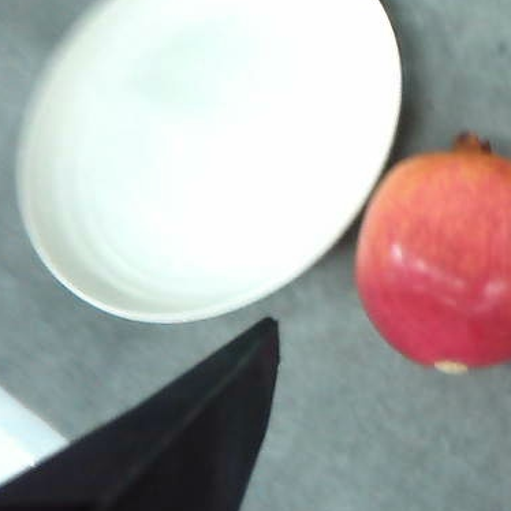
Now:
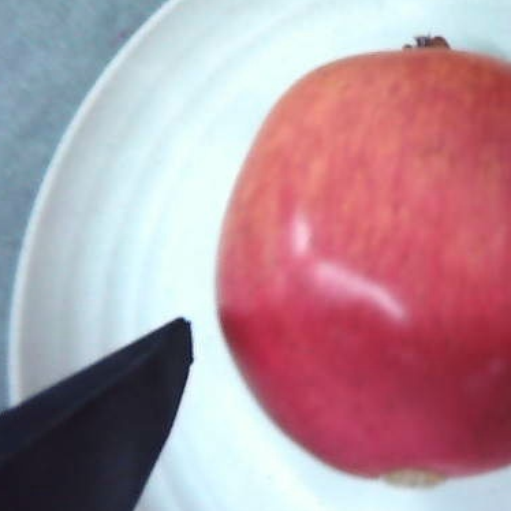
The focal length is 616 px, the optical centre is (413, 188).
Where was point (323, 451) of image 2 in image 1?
moved
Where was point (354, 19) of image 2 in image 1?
[160, 20]
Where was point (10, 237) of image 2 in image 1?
[13, 190]
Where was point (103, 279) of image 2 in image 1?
[65, 172]
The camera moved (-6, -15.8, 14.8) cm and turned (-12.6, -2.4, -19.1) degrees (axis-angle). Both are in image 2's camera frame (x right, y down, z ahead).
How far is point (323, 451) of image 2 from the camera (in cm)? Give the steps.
In image 1: it moved, so can't triangulate
Depth by eye ≈ 10.2 cm
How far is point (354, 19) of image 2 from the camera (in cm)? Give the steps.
In image 1: (160, 20)
Lens distortion: small
With the camera's turn undone = (160, 20) rotated by (12.6, 2.4, 19.1) degrees = (263, -211)
Disparity in y = -211 - 19 = -230 px
Pixels from centre = -211 - 188 = -399 px
Depth = (focal length * move down - pixels from centre * move ahead) / disparity = (616 * (-15.8) - (-399) * 14.8) / (-230) = (-9732.8 - (-5905.2)) / (-230) = -3827.6 / (-230) = 16.6 cm
